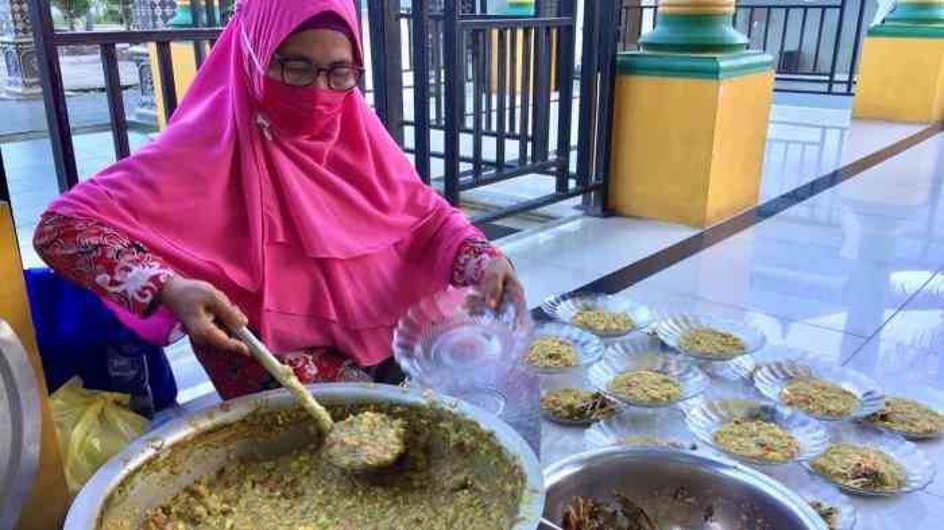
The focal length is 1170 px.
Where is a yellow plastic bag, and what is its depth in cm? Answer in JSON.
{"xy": [92, 429], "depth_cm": 212.8}
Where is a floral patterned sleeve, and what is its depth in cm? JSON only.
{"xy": [101, 260], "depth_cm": 174.2}
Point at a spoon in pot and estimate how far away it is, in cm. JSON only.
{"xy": [344, 434], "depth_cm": 161.5}
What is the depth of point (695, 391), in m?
2.425
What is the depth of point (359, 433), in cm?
161.4
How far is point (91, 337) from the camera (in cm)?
225.8
